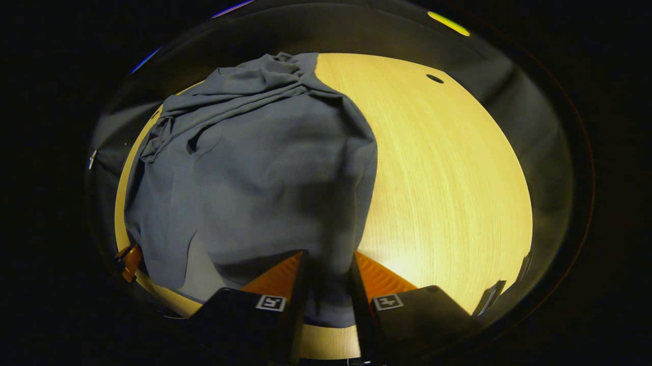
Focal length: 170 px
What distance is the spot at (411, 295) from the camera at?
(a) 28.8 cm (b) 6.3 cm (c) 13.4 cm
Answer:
b
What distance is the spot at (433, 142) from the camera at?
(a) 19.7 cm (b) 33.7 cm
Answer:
a
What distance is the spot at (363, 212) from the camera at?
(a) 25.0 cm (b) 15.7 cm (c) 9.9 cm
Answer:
b
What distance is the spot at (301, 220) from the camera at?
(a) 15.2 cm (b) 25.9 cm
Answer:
a
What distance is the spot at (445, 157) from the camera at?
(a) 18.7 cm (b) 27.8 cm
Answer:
a
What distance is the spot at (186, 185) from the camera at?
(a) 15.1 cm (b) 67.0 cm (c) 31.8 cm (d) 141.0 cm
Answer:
a
